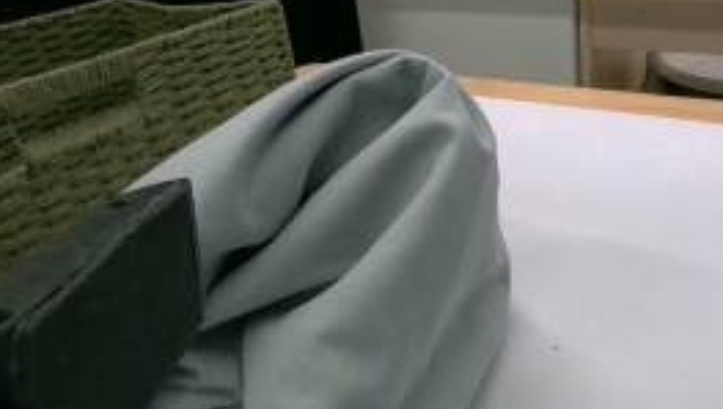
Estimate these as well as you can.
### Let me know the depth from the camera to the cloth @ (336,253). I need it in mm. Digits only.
228

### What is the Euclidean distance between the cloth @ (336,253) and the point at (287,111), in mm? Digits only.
56

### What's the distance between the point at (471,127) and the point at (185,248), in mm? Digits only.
150

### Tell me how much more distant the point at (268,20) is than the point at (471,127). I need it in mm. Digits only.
291

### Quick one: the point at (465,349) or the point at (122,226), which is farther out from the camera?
point at (465,349)

